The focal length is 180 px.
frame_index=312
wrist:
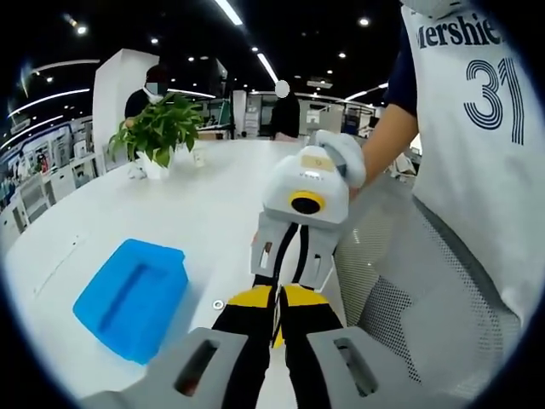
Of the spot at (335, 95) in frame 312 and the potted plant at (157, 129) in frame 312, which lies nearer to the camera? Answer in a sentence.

Between the potted plant at (157, 129) in frame 312 and the spot at (335, 95) in frame 312, the nearer to the camera turns out to be the potted plant at (157, 129) in frame 312.

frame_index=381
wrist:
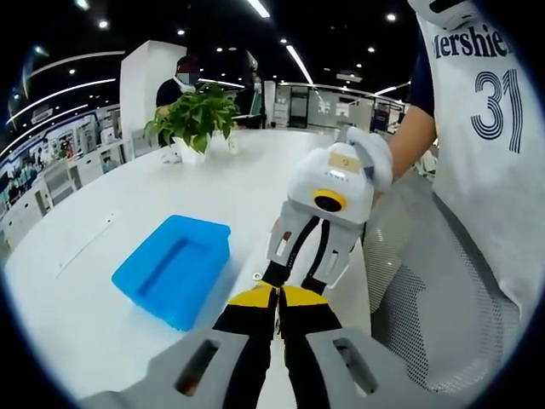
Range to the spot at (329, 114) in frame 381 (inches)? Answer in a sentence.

Looking through the camera, the spot at (329, 114) in frame 381 is about 215.5 in away.

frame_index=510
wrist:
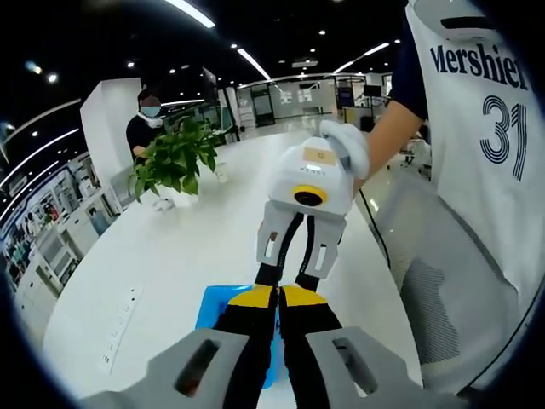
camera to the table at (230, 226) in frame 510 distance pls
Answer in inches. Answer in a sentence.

The distance between the lens and the table at (230, 226) in frame 510 is 20.2 in.

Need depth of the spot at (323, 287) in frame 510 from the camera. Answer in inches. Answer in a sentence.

The spot at (323, 287) in frame 510 has a depth from the camera of 11.7 in.

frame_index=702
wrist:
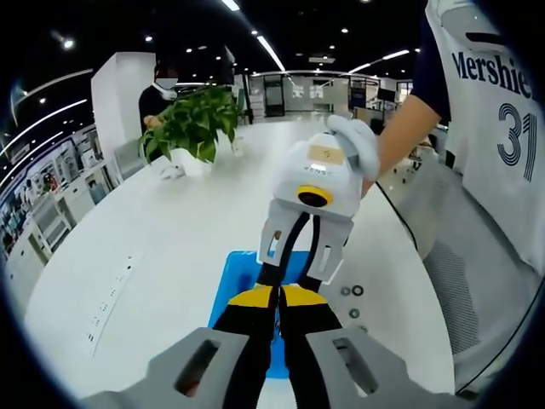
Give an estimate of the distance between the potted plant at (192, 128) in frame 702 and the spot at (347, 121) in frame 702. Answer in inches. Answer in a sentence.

A string stretched from the potted plant at (192, 128) in frame 702 to the spot at (347, 121) in frame 702 would measure 20.2 in.

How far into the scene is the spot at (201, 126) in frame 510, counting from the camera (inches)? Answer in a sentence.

In camera coordinates, the spot at (201, 126) in frame 510 has a depth of 23.3 in.

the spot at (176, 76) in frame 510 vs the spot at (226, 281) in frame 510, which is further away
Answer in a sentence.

Of the spot at (176, 76) in frame 510 and the spot at (226, 281) in frame 510, the more remote from the camera is the spot at (176, 76) in frame 510.

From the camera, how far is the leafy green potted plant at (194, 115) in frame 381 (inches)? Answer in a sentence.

The leafy green potted plant at (194, 115) in frame 381 has a depth from the camera of 20.3 in.

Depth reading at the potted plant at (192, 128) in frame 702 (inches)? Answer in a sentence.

The potted plant at (192, 128) in frame 702 has a depth from the camera of 19.1 in.

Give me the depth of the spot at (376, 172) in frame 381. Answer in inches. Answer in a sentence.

In camera coordinates, the spot at (376, 172) in frame 381 has a depth of 4.9 in.

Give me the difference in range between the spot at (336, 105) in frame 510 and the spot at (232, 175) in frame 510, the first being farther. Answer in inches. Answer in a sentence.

Along the optical axis, the spot at (336, 105) in frame 510 is offset behind the spot at (232, 175) in frame 510 by 170.7 in.

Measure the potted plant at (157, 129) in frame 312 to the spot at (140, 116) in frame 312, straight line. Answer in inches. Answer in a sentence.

The estimated distance from the spot at (140, 116) in frame 312 to the potted plant at (157, 129) in frame 312 is 7.9 in.

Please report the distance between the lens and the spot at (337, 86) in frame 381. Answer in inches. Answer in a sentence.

The distance from the camera to the spot at (337, 86) in frame 381 is 192.1 in.

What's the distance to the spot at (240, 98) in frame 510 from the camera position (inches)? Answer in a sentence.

The distance from the camera to the spot at (240, 98) in frame 510 is 222.1 in.

